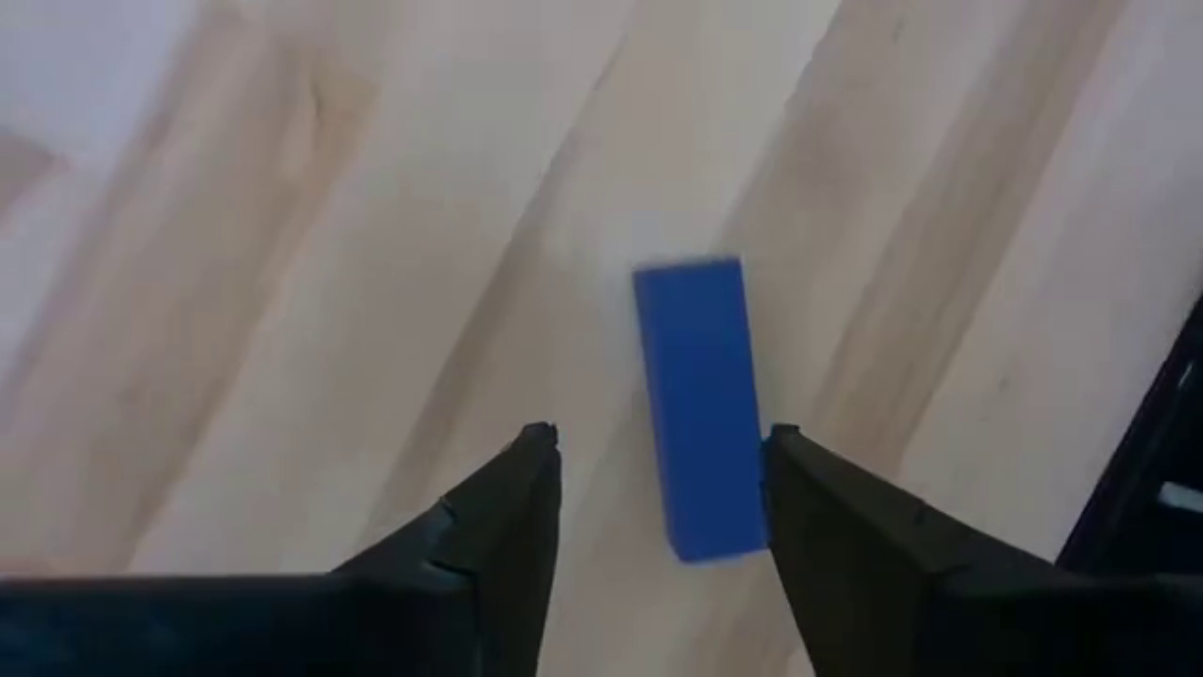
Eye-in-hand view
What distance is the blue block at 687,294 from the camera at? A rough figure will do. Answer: about 15 centimetres
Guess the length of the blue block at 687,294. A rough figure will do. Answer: about 7 centimetres
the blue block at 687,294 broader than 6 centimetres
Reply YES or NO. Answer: NO
